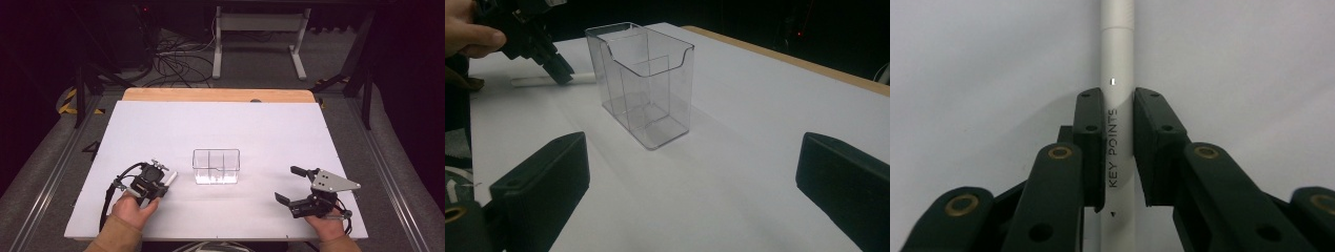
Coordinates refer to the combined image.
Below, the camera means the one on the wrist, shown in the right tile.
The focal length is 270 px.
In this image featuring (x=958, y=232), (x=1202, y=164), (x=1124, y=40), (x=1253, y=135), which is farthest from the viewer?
(x=1253, y=135)

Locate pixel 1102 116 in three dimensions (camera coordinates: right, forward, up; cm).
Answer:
(-0.3, 8.9, 0.3)

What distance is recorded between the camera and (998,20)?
0.389 ft

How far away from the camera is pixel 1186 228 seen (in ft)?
0.24

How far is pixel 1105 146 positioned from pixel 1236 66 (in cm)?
7.4

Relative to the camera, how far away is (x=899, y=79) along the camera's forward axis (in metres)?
0.12

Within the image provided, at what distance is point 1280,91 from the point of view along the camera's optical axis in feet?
0.40

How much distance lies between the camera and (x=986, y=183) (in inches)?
4.54

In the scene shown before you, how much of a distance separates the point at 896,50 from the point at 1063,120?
8.3 centimetres

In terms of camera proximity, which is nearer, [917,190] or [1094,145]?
[1094,145]

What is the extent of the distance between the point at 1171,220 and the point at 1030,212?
7.9cm

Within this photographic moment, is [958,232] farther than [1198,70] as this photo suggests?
No

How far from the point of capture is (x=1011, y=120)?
0.12m

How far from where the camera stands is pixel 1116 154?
9.8 centimetres

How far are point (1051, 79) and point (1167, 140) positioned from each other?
0.210ft

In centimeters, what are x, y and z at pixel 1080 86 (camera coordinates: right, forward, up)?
(-1.4, 11.8, 1.7)

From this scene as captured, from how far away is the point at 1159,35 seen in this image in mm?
120
